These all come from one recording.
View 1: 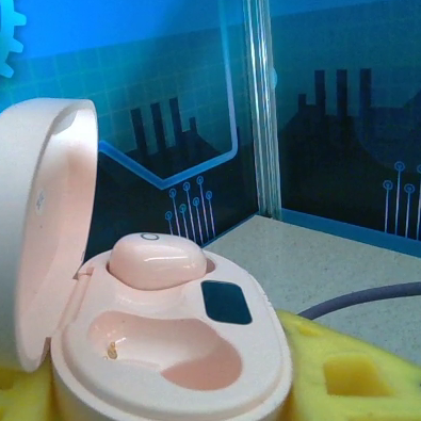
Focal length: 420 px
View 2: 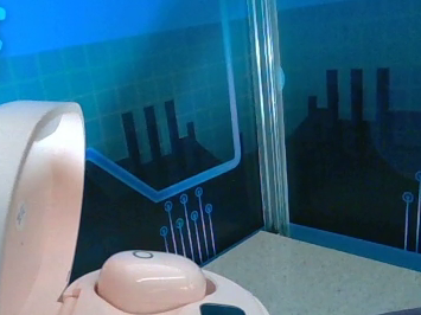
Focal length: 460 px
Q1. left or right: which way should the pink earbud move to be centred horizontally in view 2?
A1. right

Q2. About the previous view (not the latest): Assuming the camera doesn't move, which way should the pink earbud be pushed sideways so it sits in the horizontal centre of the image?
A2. right

